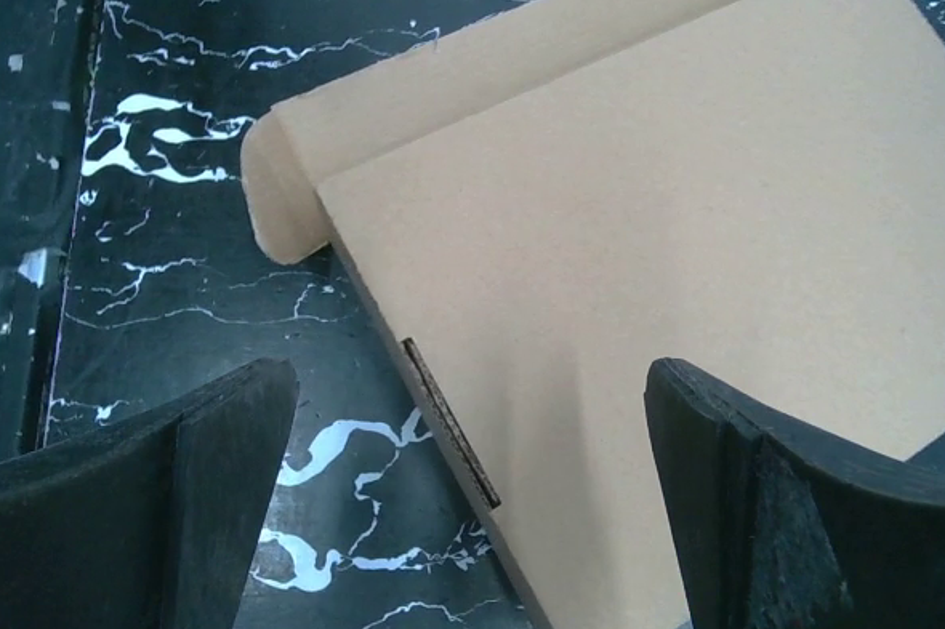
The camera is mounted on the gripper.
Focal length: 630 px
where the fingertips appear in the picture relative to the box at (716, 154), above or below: Below.
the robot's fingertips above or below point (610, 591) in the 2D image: Above.
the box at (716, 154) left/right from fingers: 9 centimeters to the right.
